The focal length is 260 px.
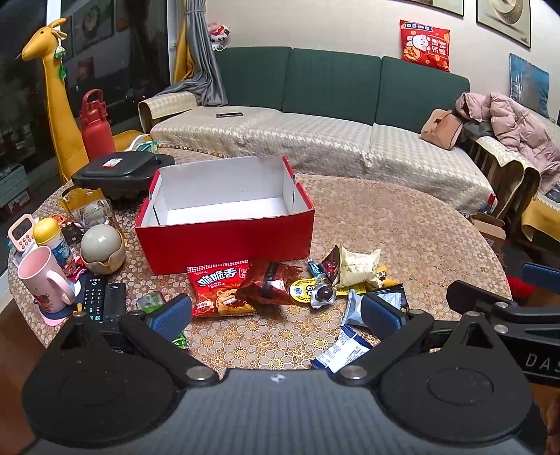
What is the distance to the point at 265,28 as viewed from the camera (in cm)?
152.1

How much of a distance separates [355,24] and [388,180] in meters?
1.21

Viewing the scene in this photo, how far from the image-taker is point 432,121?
4.012ft

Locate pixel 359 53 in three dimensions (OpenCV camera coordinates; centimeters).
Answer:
(56.7, -123.0, 142.0)

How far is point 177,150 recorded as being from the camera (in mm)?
885

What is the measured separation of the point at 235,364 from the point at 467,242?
0.56 metres

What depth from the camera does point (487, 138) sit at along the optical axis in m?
1.01

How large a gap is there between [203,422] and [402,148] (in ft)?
4.35

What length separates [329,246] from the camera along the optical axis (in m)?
0.49

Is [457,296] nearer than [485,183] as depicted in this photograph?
Yes

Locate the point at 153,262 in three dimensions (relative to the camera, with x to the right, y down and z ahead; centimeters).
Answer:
(-20.4, 4.8, 39.9)

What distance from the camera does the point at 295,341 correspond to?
1.105 feet

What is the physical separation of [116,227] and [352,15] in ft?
6.23

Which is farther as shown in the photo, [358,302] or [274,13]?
[274,13]

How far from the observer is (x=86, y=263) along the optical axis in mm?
370

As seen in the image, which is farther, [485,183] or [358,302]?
[485,183]

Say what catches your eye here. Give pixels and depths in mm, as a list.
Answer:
- desk (385, 228): 542 mm
- empty red box (224, 238): 390 mm

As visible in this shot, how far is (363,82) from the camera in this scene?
1.41 meters
